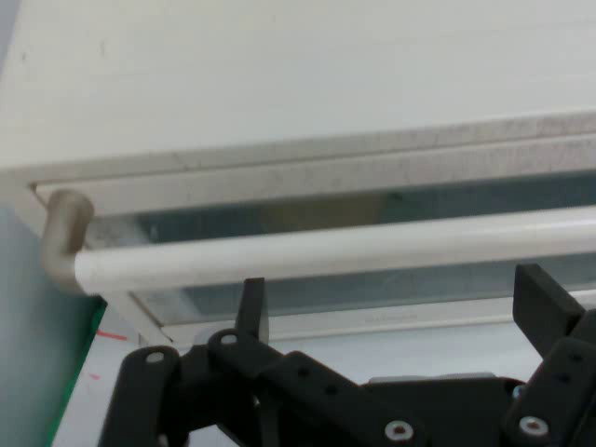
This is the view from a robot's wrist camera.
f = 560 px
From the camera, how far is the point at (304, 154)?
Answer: 27.6 centimeters
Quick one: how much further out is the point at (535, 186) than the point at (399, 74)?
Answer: 4.6 centimeters
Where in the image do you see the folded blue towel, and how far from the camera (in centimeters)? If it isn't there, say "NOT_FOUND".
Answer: NOT_FOUND
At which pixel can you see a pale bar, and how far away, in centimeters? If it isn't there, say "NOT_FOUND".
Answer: (354, 250), 26.3 centimeters
